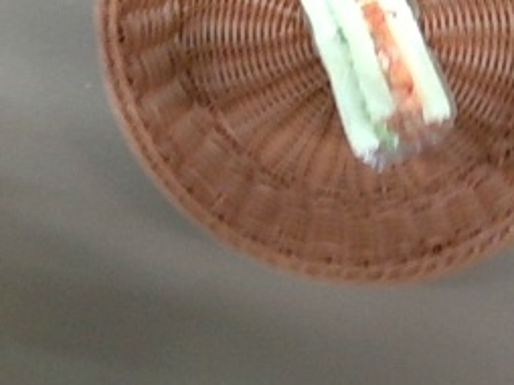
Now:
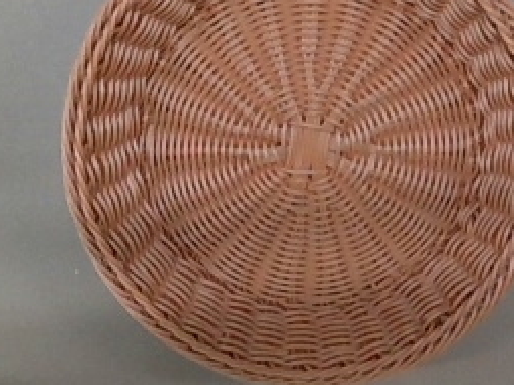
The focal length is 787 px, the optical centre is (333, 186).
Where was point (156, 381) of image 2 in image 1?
[140, 218]
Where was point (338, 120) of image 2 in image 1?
hidden
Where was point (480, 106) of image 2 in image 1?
out of view
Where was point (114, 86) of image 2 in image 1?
out of view
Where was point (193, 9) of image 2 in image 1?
out of view
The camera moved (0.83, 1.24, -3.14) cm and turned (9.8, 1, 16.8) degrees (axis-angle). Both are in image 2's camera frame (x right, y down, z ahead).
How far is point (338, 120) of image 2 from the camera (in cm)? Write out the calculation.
In image 1: hidden, so can't triangulate
Estimated depth: about 50.4 cm
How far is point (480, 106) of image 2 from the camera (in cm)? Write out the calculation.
In image 1: out of view, so can't triangulate
Estimated depth: about 50.0 cm
